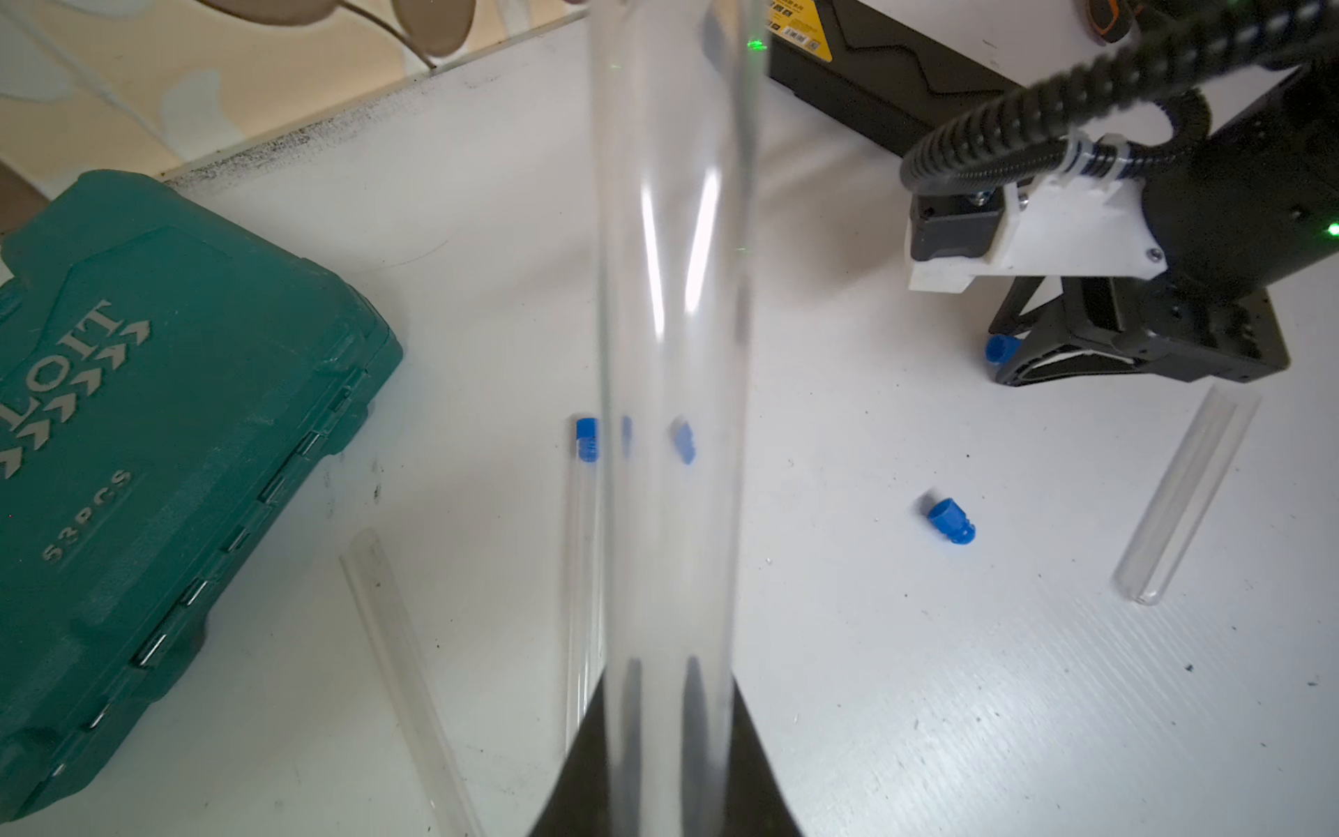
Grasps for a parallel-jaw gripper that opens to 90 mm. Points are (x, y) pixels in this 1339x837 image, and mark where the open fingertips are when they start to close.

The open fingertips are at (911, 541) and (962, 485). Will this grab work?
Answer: Yes

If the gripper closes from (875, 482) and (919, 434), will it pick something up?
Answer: No

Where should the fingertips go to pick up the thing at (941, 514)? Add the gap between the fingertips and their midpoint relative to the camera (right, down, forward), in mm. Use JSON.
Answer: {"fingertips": [[928, 548], [969, 504]], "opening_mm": 35, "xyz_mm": [151, 55, 252]}

